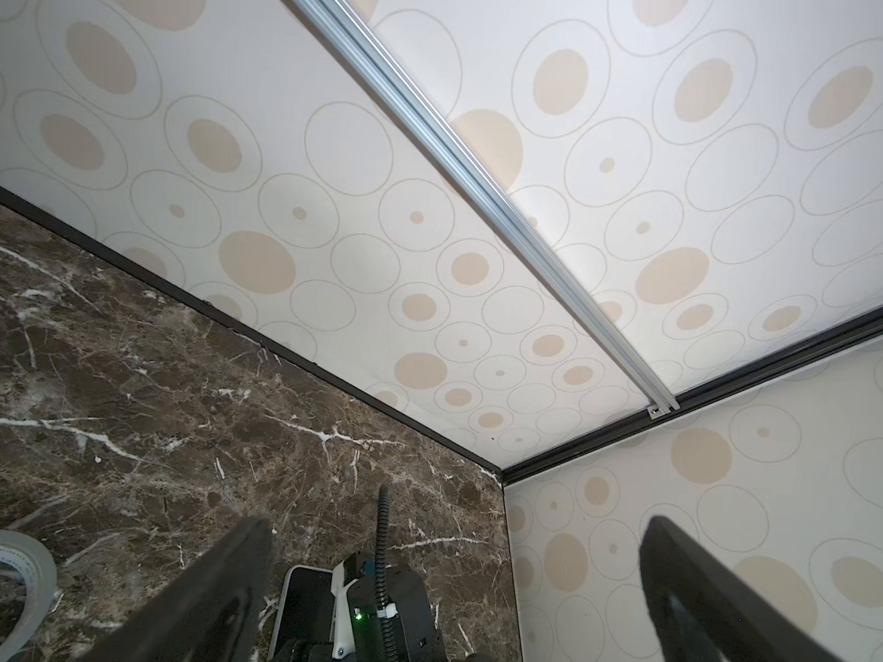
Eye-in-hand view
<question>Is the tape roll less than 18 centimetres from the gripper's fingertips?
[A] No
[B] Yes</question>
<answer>A</answer>
